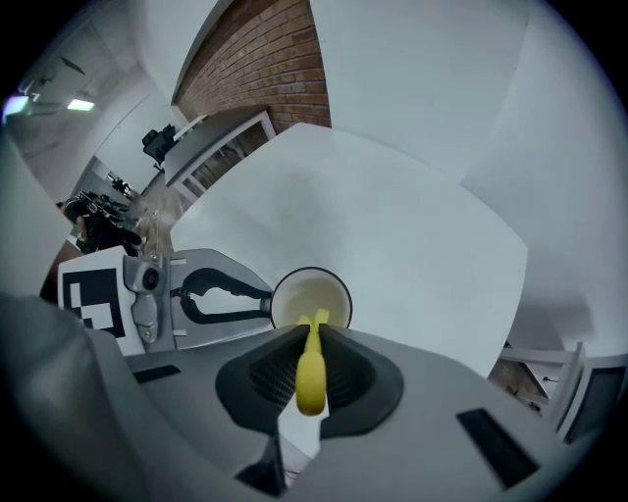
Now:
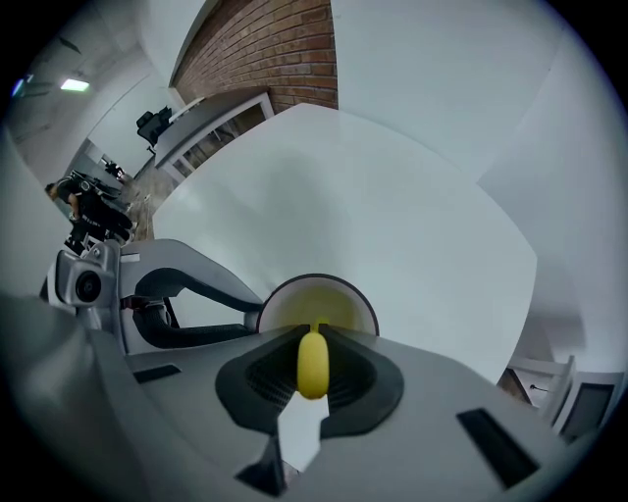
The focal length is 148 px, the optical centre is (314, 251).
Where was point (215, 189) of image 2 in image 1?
[228, 206]
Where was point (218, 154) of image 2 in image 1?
[228, 174]
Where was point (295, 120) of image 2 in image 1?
[295, 139]
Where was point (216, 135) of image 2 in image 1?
[221, 153]
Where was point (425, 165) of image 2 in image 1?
[412, 172]
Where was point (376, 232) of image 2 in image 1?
[368, 237]
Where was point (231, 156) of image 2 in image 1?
[240, 176]
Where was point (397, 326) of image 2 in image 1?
[391, 316]
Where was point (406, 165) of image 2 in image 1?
[395, 174]
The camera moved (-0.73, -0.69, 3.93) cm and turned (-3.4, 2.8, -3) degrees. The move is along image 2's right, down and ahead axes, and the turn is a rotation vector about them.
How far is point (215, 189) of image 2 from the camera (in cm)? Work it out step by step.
Same point in image 1: (228, 206)
Lens distortion: too large to triangulate
Estimated depth ≈ 27.3 cm
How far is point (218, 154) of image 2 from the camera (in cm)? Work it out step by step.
Same point in image 1: (228, 174)
Lens distortion: too large to triangulate
Estimated depth ≈ 32.2 cm
